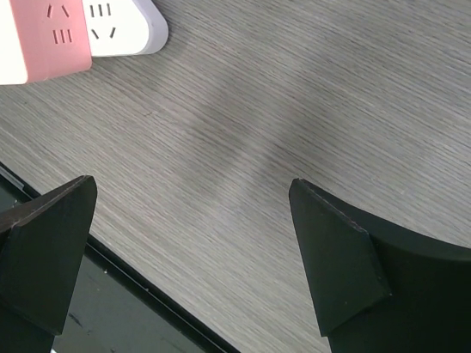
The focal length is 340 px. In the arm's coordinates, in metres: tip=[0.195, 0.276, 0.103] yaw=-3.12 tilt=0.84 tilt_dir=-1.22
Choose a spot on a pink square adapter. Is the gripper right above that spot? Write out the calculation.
Pink square adapter: pixel (9, 22)
Spot straight below the gripper: (238, 161)
Offset right in the image ~ -0.095 m
Offset up in the image ~ 0.078 m
Image right, in the arm's axes = (cos(yaw), sin(yaw)) = (cos(-3.12), sin(-3.12)) = (-1.000, -0.022)
Image up, in the arm's axes = (-sin(yaw), cos(yaw)) = (0.022, -1.000)
Move = offset right * image right + offset up * image up = -0.095 * (-1.000, -0.022) + 0.078 * (0.022, -1.000) = (0.097, -0.076) m
Target = tip + move = (0.195, 0.276) + (0.097, -0.076) = (0.292, 0.200) m
Distance to move = sqrt(0.097**2 + (-0.076)**2) = 0.123 m
Lined up (within 0.02 m)? 0.123 >= 0.02, so no
